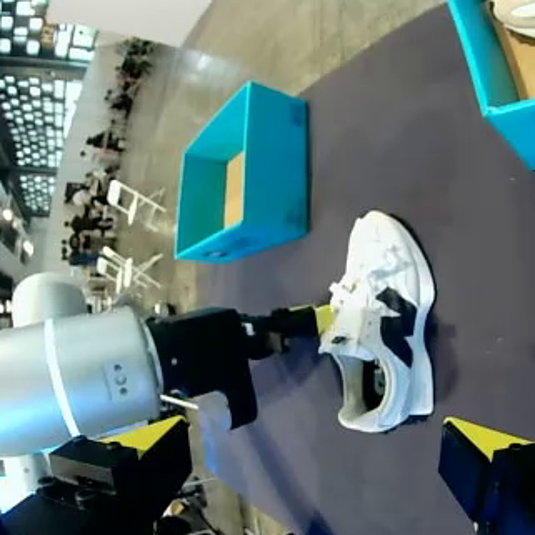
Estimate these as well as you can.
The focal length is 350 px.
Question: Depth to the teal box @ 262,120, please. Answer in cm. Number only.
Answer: 58.6

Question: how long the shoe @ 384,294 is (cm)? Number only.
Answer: 28.0

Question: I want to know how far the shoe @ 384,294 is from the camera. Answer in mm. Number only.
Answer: 422

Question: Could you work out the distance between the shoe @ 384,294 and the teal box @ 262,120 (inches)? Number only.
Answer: 15.9

